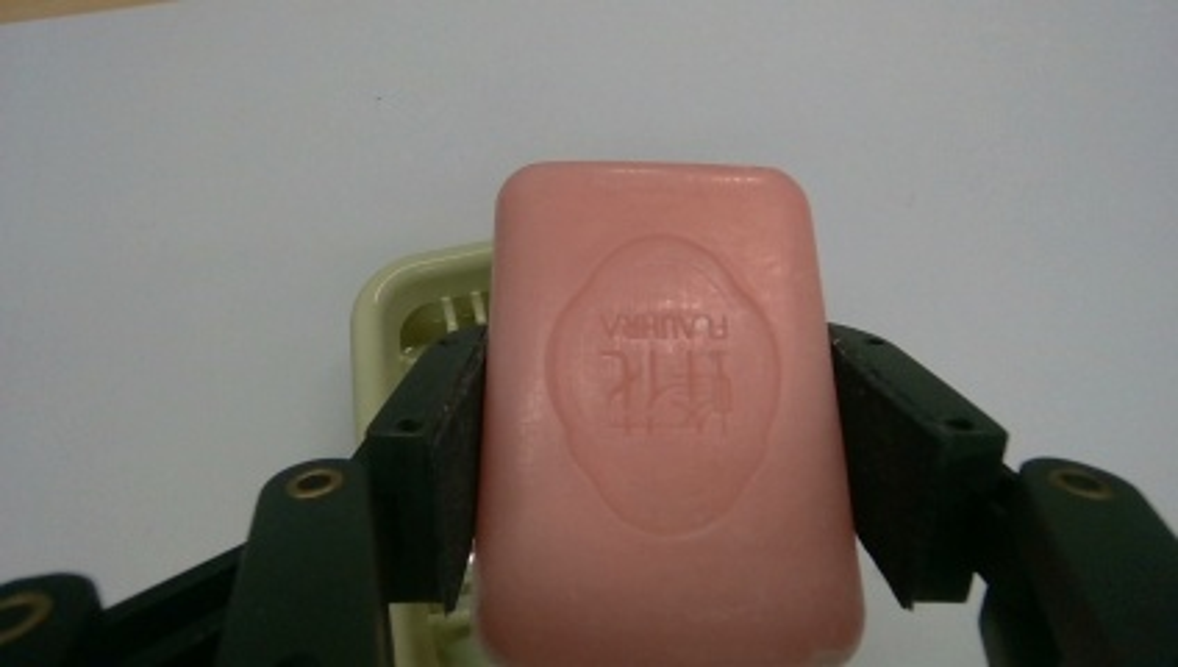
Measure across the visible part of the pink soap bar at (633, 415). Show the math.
Actual size ≈ 4.8 cm
Endpoints: (487, 415), (834, 415)
Apparent size = 834 - 487 = 347 px
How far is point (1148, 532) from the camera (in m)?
0.058
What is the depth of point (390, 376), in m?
0.160
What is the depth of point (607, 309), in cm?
8.5
